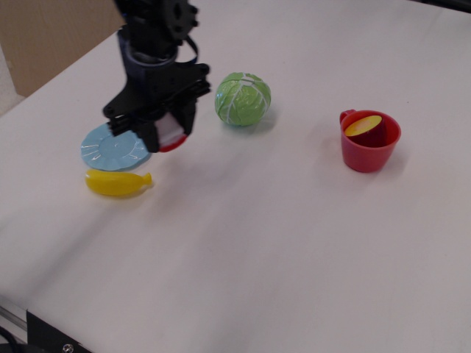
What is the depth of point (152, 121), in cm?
38.6
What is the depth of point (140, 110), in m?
0.382
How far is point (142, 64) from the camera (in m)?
0.334
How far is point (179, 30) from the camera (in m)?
0.323
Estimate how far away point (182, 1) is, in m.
0.310
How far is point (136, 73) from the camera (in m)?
0.367
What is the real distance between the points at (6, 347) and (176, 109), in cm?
24.4
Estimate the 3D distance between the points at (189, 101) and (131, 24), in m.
0.095
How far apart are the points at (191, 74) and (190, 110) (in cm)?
3.3
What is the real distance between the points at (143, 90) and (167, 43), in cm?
5.7
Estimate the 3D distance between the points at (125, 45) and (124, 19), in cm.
2.9
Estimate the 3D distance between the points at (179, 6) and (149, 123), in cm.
11.0
